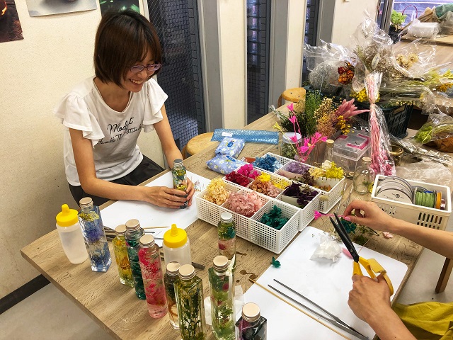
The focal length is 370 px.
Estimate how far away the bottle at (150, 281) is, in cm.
80.3
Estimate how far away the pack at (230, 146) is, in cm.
158.1
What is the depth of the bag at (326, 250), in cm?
99.0
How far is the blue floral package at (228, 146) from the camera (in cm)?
158.1
